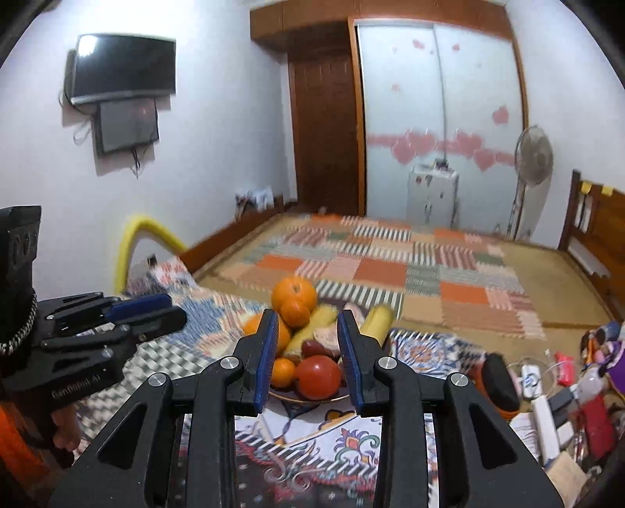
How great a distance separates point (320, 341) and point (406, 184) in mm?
1966

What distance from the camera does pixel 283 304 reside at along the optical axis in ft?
1.007

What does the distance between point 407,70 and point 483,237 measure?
148.0 cm

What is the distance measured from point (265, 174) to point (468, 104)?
2093 mm

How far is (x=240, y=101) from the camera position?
1.808 metres

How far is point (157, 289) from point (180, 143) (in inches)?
46.04

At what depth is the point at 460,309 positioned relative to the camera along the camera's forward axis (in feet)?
1.993

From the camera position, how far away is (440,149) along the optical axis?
5.313ft

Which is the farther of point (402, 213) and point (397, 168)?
point (402, 213)

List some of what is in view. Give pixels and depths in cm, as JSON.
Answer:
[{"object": "brown plate", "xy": [305, 397], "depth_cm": 22.1}, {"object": "patchwork mat", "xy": [391, 266], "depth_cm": 86.8}, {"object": "red tomato", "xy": [318, 377], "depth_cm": 21.4}]

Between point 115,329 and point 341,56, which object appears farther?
point 341,56

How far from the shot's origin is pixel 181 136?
133.8 centimetres

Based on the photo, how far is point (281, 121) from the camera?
2.516 metres

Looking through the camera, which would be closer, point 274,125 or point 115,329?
point 115,329

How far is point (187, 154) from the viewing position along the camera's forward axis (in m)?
1.427

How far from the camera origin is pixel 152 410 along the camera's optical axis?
50 millimetres

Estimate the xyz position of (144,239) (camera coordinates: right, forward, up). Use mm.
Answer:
(-963, 1220, 121)

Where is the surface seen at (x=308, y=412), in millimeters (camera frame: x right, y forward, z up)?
(3, 226, -167)
